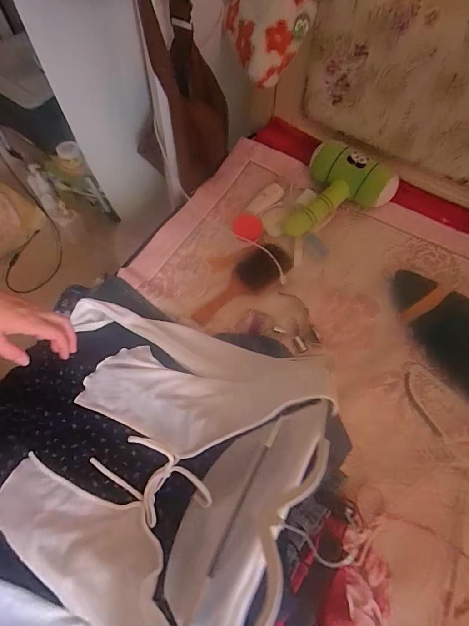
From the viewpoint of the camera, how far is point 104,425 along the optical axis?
0.515 m

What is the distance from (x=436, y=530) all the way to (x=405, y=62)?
30.85 inches

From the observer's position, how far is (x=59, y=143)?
42.87 inches

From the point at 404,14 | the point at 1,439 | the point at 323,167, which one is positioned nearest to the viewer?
the point at 1,439

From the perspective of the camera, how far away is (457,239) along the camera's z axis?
0.748 meters

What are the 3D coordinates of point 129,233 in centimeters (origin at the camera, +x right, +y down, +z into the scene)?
(-37.7, -28.6, 126.2)

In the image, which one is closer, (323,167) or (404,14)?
(404,14)

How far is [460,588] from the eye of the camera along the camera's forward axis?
502 mm

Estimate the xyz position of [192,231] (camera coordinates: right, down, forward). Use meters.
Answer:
(-0.090, -0.174, 0.755)

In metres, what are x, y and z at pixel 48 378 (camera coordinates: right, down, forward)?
(-0.305, 0.108, 0.578)

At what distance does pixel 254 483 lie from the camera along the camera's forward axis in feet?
1.584

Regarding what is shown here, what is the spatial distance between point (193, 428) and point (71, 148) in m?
0.986

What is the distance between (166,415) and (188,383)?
2.29 inches

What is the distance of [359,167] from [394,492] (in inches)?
24.84

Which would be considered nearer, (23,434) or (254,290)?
(23,434)

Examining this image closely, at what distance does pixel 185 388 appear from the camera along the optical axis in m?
0.548

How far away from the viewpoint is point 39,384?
0.575m

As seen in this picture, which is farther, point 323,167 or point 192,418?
point 323,167

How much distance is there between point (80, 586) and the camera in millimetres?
414

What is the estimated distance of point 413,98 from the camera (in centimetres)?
67.0

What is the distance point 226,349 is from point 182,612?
1.160ft

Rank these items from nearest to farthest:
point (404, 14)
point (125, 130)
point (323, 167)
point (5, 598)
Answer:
point (5, 598), point (404, 14), point (323, 167), point (125, 130)

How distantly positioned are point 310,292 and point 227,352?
0.735 ft
